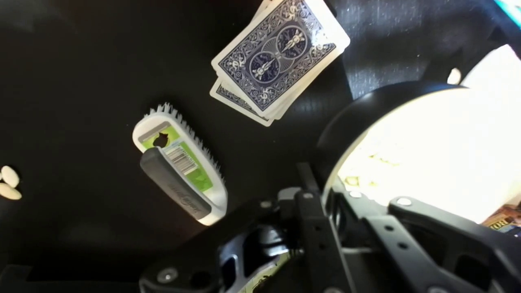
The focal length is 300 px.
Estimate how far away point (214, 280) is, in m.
0.086
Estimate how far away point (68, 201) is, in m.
0.291
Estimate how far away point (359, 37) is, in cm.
25.0
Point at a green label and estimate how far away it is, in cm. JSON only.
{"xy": [161, 137], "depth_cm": 23.9}
